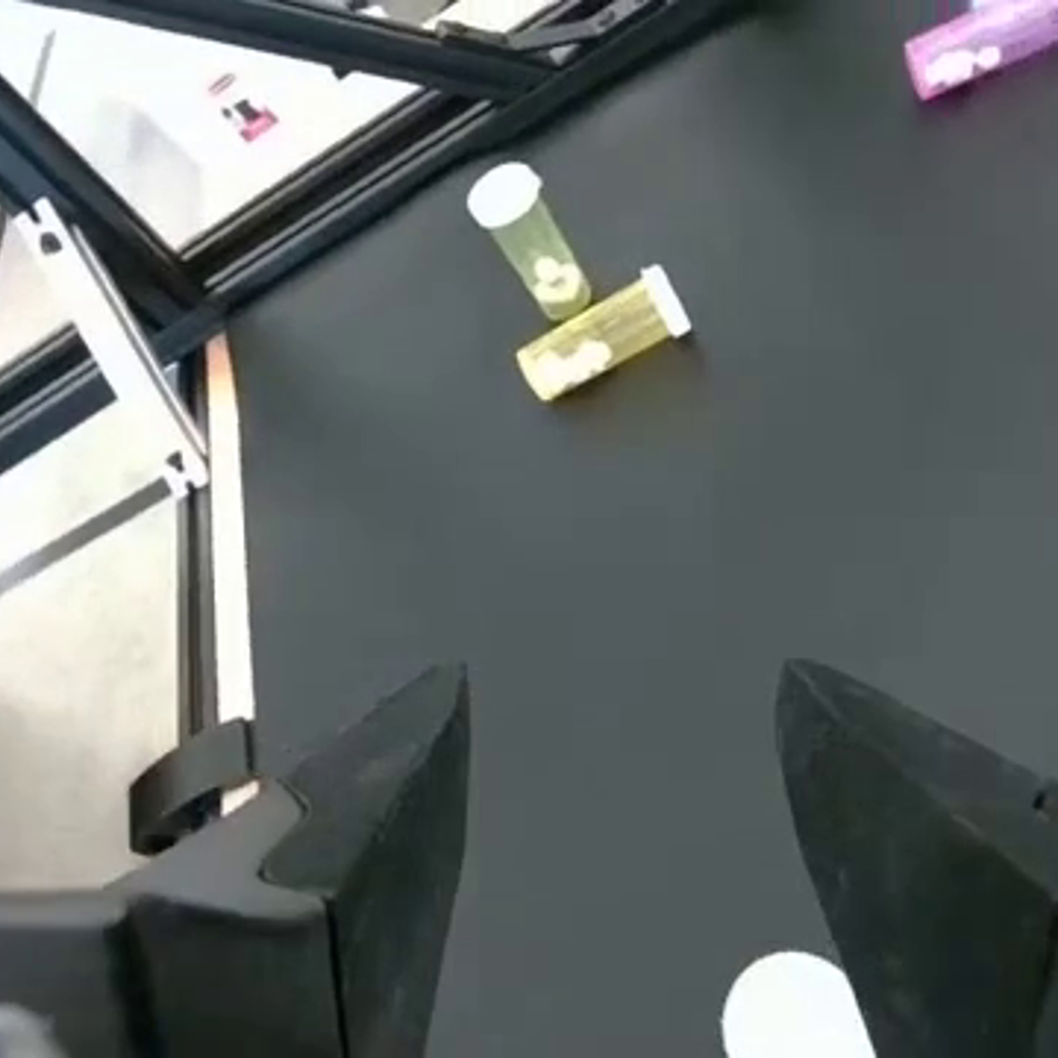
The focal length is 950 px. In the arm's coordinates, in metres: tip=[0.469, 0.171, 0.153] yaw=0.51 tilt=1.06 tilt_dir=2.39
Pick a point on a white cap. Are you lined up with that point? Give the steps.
White cap: at (789, 1009)
Where the gripper would land, going straight down: (899, 954)
Error right in the image ~ -0.012 m
Error up in the image ~ -0.020 m
Image right, in the arm's axes = (cos(yaw), sin(yaw)) = (cos(0.51), sin(0.51)) = (0.873, 0.488)
Image up, in the arm's axes = (-sin(yaw), cos(yaw)) = (-0.488, 0.873)
Move = error right * image right + error up * image up = -0.012 * (0.873, 0.488) + (-0.020) * (-0.488, 0.873) = (-0.001, -0.023) m
Goal = tip + move = (0.469, 0.171) + (-0.001, -0.023) = (0.468, 0.148) m
Distance to move = sqrt((-0.001)**2 + (-0.023)**2) = 0.023 m
Lined up (within 0.02 m)? 0.023 >= 0.02, so no
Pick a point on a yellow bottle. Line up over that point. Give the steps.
Yellow bottle: at (601, 330)
Where the gripper would land, going straight down: (899, 954)
Error right in the image ~ -0.057 m
Error up in the image ~ 0.218 m
Image right, in the arm's axes = (cos(yaw), sin(yaw)) = (cos(0.51), sin(0.51)) = (0.873, 0.488)
Image up, in the arm's axes = (-sin(yaw), cos(yaw)) = (-0.488, 0.873)
Move = error right * image right + error up * image up = -0.057 * (0.873, 0.488) + 0.218 * (-0.488, 0.873) = (-0.156, 0.162) m
Goal = tip + move = (0.469, 0.171) + (-0.156, 0.162) = (0.313, 0.333) m
Distance to move = sqrt((-0.156)**2 + 0.162**2) = 0.225 m
Already lined up (within 0.02 m)? 0.225 >= 0.02, so no
